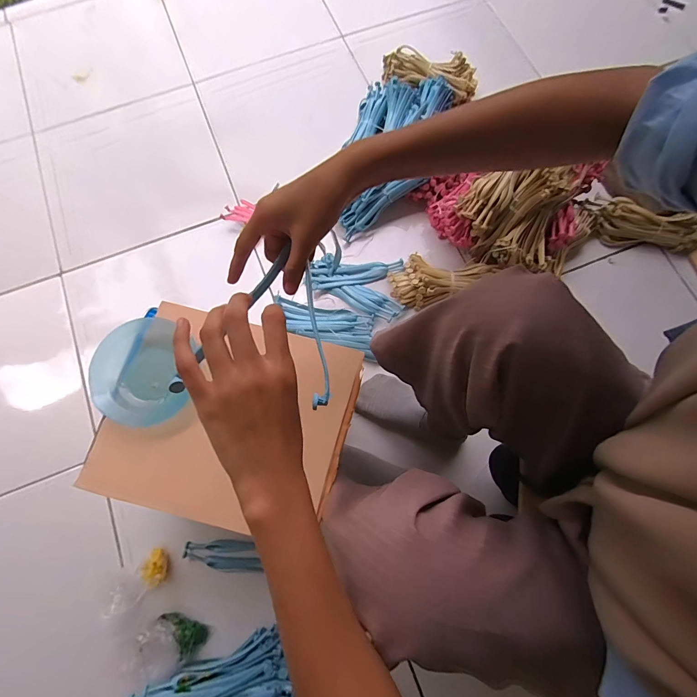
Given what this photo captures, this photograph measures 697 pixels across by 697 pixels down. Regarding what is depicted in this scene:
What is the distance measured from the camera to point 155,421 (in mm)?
428

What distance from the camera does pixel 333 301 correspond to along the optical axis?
0.717 meters

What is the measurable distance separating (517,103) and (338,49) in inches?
33.44

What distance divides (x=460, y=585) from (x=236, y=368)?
0.685 feet

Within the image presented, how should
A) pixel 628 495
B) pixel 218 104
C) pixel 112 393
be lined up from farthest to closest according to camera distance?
pixel 218 104
pixel 112 393
pixel 628 495

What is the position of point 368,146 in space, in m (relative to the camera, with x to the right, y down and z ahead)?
(0.015, -0.150, 0.269)

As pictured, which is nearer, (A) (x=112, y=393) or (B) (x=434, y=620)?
(B) (x=434, y=620)

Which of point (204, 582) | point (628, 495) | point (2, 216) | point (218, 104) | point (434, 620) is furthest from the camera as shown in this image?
point (218, 104)

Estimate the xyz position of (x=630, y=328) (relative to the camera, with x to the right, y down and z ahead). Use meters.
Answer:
(0.552, -0.038, 0.703)

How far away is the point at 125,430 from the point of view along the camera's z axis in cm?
41.5

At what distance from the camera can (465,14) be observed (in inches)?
35.66

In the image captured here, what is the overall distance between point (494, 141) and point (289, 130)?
1081mm

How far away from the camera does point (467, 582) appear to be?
24.5 centimetres

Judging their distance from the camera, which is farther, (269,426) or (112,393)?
(112,393)

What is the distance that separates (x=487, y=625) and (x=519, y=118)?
1.173 ft

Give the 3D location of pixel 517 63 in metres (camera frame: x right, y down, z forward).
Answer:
(0.484, -0.816, 1.041)

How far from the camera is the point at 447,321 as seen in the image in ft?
1.121

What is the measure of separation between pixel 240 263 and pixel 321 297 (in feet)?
1.288

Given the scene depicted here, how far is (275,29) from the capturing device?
1044 millimetres

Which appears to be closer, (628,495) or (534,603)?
(628,495)

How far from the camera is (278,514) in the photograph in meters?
0.230

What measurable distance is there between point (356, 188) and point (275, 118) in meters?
1.037

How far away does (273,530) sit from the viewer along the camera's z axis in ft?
0.748
